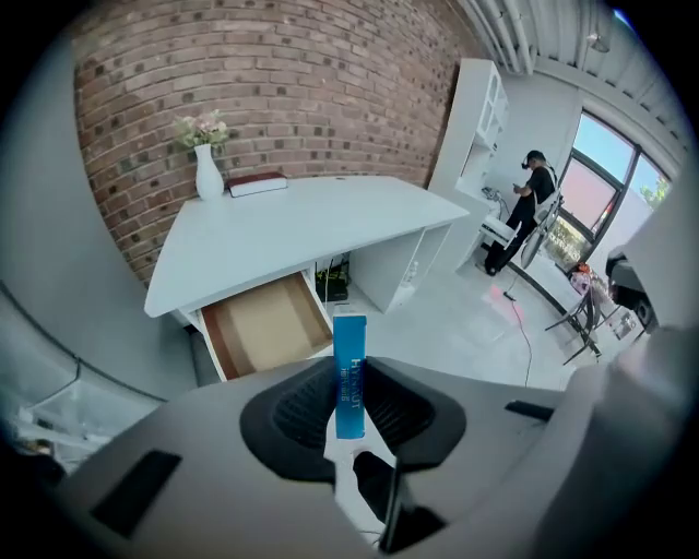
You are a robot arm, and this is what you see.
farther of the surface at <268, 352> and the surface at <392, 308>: the surface at <392, 308>
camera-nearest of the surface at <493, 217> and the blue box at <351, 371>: the blue box at <351, 371>
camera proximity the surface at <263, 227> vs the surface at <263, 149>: the surface at <263, 227>
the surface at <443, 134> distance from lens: 124.3 cm
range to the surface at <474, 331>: 118.7 cm
